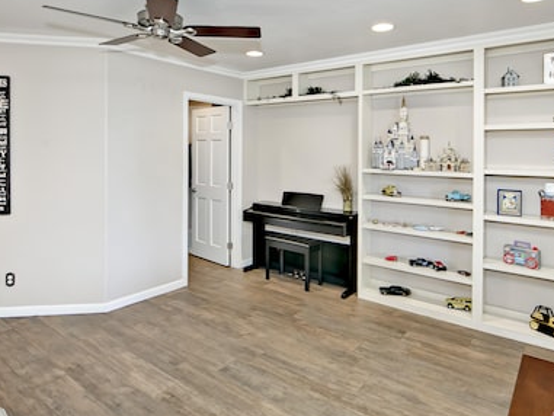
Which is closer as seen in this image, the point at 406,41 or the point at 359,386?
the point at 359,386

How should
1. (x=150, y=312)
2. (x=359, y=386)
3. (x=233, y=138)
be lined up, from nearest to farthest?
(x=359, y=386)
(x=150, y=312)
(x=233, y=138)

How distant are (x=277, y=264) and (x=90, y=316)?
7.29ft

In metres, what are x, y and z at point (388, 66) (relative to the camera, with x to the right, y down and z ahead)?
(1.16, -1.47, 4.16)

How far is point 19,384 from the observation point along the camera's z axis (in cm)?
273

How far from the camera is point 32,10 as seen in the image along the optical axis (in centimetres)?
297

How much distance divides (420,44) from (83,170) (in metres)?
3.33

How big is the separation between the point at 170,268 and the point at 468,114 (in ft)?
11.2

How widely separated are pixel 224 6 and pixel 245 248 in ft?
10.6

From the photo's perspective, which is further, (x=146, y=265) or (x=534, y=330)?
(x=146, y=265)

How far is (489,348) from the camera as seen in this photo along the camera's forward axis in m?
3.25

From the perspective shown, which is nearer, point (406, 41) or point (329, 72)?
point (406, 41)

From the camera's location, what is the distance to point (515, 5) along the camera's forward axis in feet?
8.85

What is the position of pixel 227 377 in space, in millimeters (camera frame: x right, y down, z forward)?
(-331, 1136, 2840)

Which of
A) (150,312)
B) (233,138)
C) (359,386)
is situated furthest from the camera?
(233,138)

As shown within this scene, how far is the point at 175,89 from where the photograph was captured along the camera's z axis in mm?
4402

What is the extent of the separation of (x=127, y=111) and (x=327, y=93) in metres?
2.07

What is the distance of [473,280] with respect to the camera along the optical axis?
3581 mm

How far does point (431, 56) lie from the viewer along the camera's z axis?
3740 mm

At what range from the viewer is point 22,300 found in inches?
153

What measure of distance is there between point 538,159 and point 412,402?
228 centimetres

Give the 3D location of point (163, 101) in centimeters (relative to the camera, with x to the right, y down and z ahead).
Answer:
(-119, -113, 431)

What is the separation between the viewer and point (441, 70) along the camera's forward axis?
3.84m
